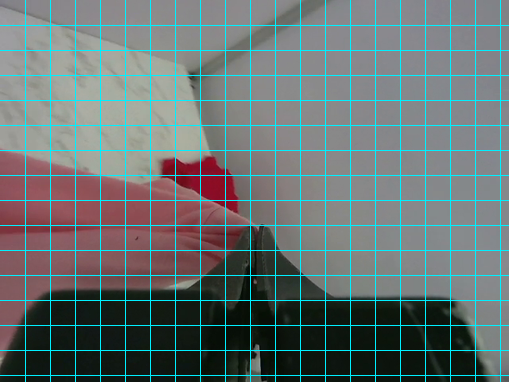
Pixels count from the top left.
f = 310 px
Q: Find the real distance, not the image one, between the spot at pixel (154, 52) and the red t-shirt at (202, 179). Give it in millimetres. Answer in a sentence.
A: The distance of the spot at pixel (154, 52) from the red t-shirt at (202, 179) is about 380 millimetres.
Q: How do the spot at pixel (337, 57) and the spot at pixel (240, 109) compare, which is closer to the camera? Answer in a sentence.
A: Of the spot at pixel (337, 57) and the spot at pixel (240, 109), nearest the camera position is the spot at pixel (337, 57).
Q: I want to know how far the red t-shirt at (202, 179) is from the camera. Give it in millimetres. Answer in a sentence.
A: The red t-shirt at (202, 179) lies at roughly 817 millimetres from the camera.
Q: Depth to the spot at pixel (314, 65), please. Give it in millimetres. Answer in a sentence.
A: Seen from the camera, the spot at pixel (314, 65) lies at a depth of 844 millimetres.
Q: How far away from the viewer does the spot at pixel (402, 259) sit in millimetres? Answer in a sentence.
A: The spot at pixel (402, 259) lies at roughly 791 millimetres from the camera.
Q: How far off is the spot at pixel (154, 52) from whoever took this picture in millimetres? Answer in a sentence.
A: The camera sees the spot at pixel (154, 52) at a depth of 855 millimetres.
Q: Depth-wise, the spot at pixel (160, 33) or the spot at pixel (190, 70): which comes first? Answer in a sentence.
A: Between the spot at pixel (160, 33) and the spot at pixel (190, 70), the one more in the foreground is the spot at pixel (160, 33).
